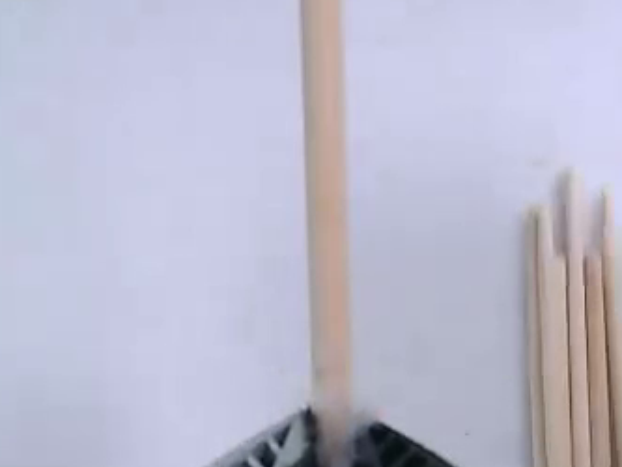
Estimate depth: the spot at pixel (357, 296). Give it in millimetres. Roughly 283 mm from the viewpoint.
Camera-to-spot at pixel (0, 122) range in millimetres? Close to 339 mm.
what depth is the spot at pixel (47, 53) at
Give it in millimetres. Close to 348 mm.
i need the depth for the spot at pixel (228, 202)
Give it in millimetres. About 306 mm from the camera.
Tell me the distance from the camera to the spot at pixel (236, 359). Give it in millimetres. The camera is 281 mm from the spot at pixel (236, 359).
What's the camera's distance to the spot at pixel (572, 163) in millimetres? Maybe 288 mm.
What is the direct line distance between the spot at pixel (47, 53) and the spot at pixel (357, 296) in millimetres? That's roughly 164 mm.
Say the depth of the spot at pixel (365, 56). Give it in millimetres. Looks like 321 mm.
